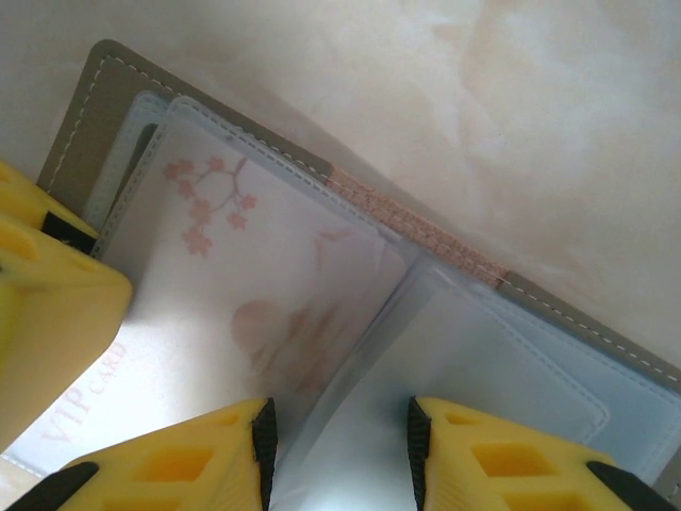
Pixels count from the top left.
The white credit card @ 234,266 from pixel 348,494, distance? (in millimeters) 58 mm
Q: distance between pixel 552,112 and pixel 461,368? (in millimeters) 56 mm
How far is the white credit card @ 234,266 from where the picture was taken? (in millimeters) 92 mm
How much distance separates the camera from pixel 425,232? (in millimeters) 91 mm
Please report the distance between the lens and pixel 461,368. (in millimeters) 88 mm
